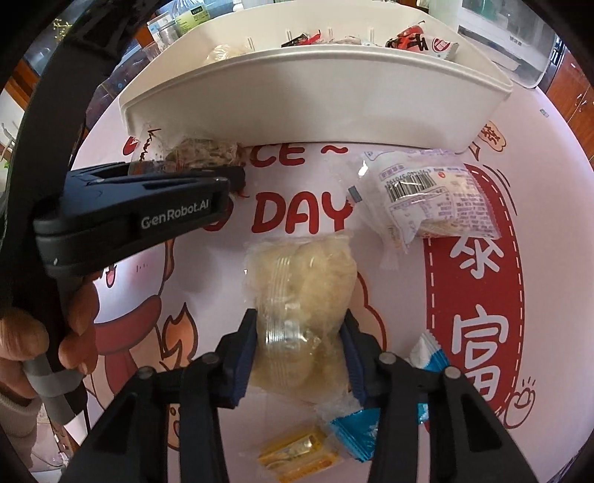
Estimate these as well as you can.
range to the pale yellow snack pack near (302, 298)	104 millimeters
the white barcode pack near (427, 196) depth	101 millimeters
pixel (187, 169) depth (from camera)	136 millimeters
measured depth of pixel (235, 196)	164 millimeters
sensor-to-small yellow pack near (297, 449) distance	94 millimeters
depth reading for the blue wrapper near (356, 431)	100 millimeters
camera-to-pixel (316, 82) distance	107 millimeters
